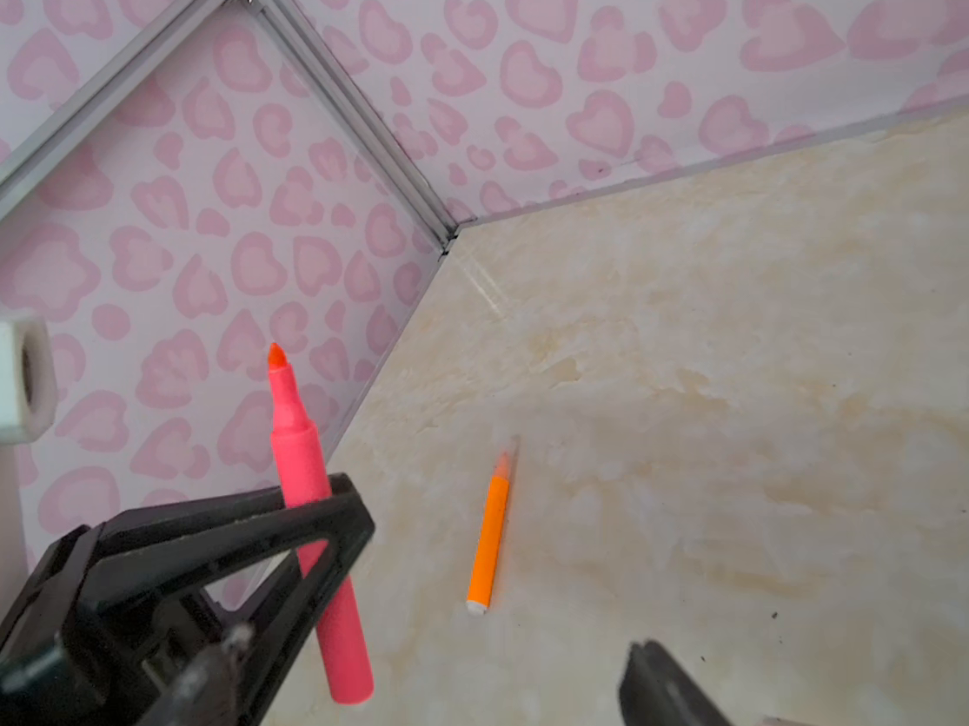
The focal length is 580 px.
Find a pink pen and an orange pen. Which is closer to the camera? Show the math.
Pink pen: pixel (299, 453), depth ≈ 18.2 cm
Orange pen: pixel (478, 601), depth ≈ 40.5 cm
Compare the depths: 18.2 < 40.5
Closer to the camera: pink pen
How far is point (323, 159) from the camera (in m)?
0.757
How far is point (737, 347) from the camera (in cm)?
41.0
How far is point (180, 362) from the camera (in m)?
0.645
